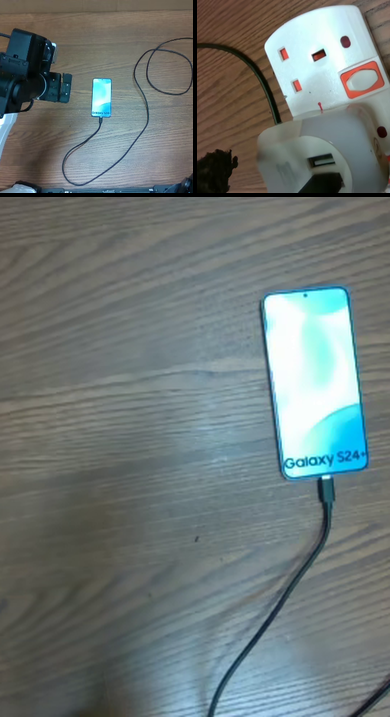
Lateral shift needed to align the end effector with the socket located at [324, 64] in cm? right 0.4
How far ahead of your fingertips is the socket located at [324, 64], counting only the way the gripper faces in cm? 3.0
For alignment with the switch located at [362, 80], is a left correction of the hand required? no
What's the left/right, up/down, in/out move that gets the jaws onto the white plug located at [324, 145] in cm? right 0.3, then up 2.1, then back 1.2
